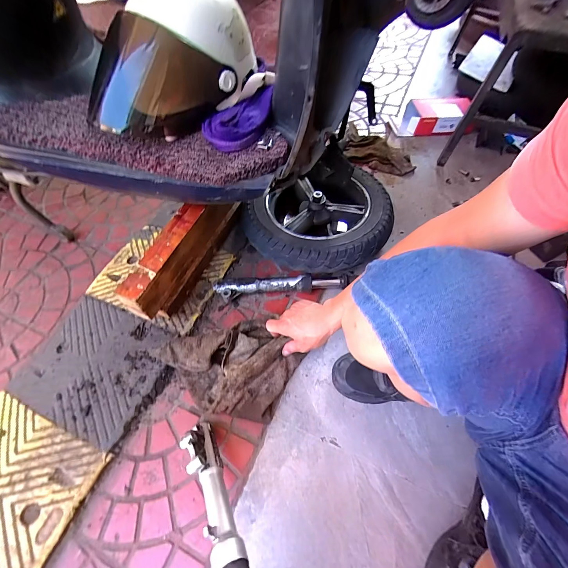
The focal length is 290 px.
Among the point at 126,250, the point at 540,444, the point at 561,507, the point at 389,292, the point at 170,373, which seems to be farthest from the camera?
the point at 126,250

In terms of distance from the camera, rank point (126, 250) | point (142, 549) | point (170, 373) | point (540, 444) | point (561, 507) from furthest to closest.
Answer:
point (126, 250) → point (170, 373) → point (142, 549) → point (540, 444) → point (561, 507)

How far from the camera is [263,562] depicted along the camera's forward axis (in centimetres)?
47.1

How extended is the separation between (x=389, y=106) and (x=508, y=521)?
51.25 inches

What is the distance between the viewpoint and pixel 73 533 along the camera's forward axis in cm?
49.2

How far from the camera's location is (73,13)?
531 millimetres

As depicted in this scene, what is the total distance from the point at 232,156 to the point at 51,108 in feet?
1.141

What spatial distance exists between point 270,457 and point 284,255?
410mm

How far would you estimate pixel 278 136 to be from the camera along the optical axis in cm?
50.3

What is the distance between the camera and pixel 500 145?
1.023 metres

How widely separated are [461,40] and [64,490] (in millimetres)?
2079

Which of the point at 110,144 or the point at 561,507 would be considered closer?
the point at 561,507

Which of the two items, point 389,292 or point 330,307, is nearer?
point 389,292

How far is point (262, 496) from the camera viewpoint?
1.674 feet

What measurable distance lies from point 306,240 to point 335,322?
0.750 ft

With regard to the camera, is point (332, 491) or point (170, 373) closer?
point (332, 491)

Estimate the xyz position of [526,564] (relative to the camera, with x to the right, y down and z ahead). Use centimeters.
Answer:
(21.0, 24.3, 25.0)

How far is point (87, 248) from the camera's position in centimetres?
81.3

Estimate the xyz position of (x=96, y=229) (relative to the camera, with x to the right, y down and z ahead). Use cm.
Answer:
(-54.3, -15.9, 83.6)

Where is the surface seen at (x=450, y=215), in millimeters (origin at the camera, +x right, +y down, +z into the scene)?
(227, -93, 394)

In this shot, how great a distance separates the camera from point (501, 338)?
19.8cm

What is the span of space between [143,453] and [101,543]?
0.136 metres

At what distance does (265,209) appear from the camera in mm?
718
